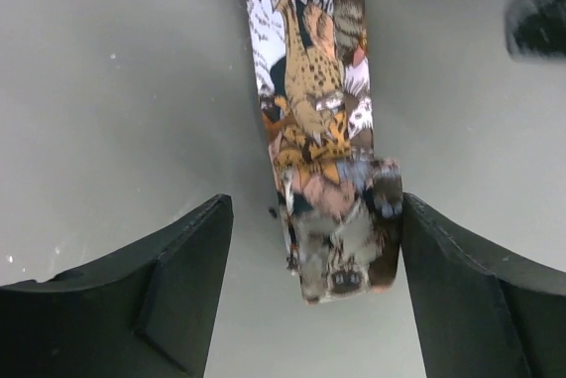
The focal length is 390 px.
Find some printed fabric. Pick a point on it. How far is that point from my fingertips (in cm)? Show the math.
Where the fingertips would meet: at (313, 203), depth ≈ 14.9 cm
Printed fabric: at (340, 194), depth ≈ 11.5 cm
Ahead = object depth − fingertip depth = 11.5 − 14.9 = -3.4 cm
Right of the fingertips ≈ 0.8 cm
Down from the fingertips ≈ -0.7 cm
Total distance = √(ahead² + right² + down²) = √((-3.4)² + 0.8² + (-0.7)²) = 3.6 cm
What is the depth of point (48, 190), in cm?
15.8
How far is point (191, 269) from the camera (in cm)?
10.2
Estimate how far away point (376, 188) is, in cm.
11.5
